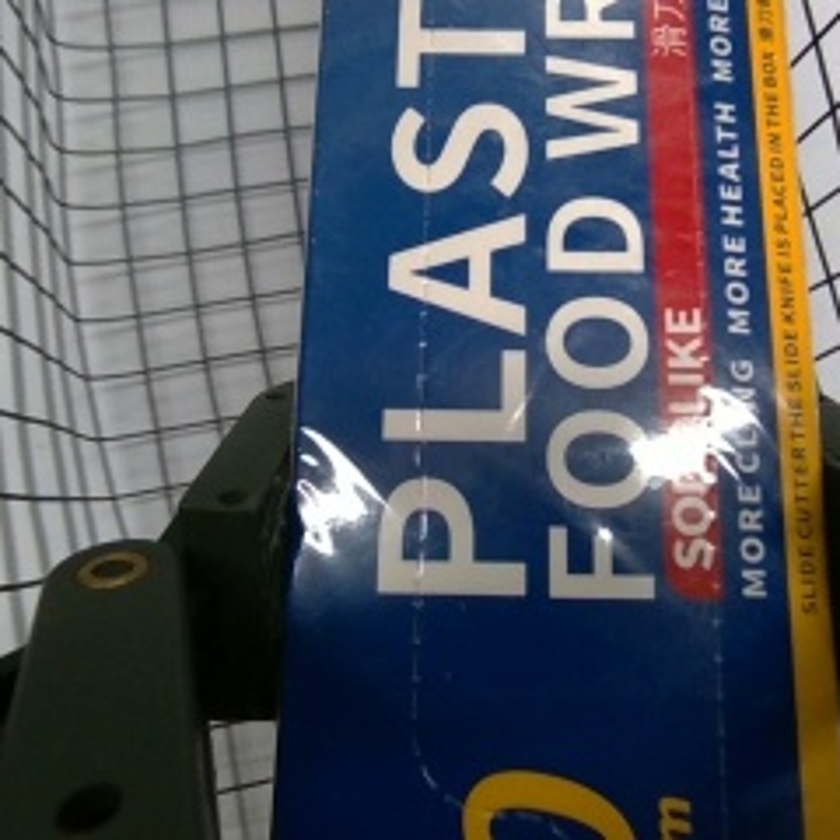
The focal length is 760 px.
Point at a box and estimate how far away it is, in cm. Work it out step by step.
Pixel: (558, 670)
Opposite edges: (299, 419), (813, 419)
Size in the image = 813 - 299 = 514 px
Real size ~ 5.4 cm
Depth = focal length * real size / size in the image = 760 * 5.4 / 514 = 8.0 cm
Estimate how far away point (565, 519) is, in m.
0.076
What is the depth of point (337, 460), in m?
0.079
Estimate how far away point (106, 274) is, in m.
0.174
